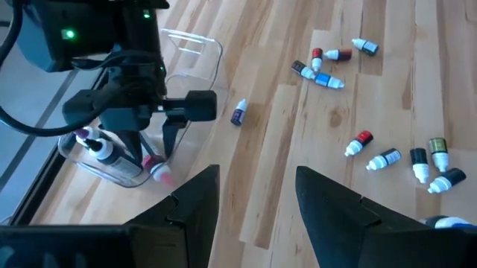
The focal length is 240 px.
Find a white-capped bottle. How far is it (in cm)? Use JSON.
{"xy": [390, 156], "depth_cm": 34.4}
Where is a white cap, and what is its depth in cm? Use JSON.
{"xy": [441, 184], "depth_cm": 32.0}
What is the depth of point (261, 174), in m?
0.383
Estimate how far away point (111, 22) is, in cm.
23.5
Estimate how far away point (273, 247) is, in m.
0.335
